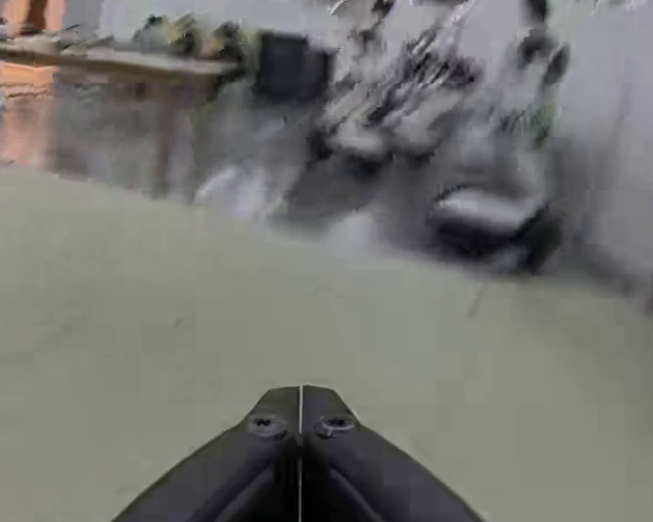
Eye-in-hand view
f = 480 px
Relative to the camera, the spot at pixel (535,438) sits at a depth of 69 cm.
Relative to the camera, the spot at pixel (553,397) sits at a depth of 83 cm.
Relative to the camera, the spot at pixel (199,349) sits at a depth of 72 cm.
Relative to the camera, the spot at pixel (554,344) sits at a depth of 110 cm.
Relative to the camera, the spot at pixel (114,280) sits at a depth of 85 cm.
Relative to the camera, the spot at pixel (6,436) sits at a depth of 41 cm.
